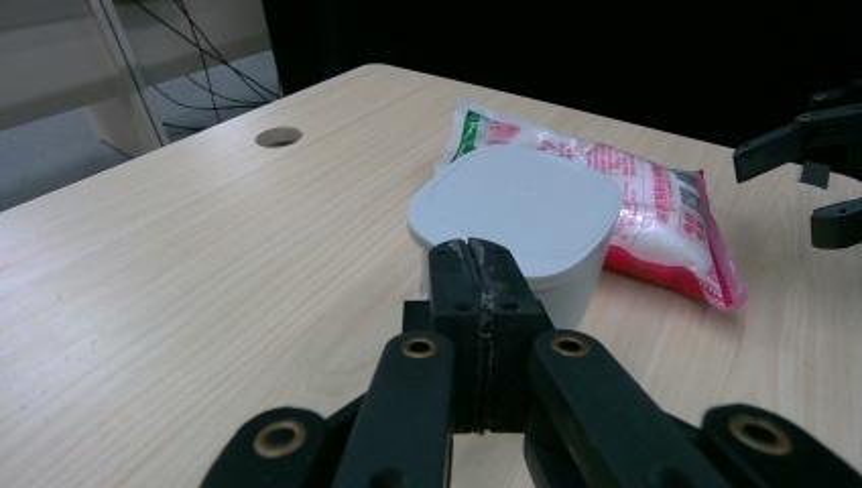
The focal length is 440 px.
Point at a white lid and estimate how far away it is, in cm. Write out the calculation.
Location: (521, 198)
Edge pixels: (431, 179), (600, 242)
Size in the image = √((600 - 431)² + (242 - 179)²) = 180 px
Actual size ≈ 7.3 cm
Depth = focal length × actual size / size in the image = 440 × 7.3 / 180 = 17.8 cm
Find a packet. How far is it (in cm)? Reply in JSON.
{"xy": [669, 249], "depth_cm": 27.2}
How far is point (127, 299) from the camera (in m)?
0.290
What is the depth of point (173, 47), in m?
1.424
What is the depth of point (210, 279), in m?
0.306
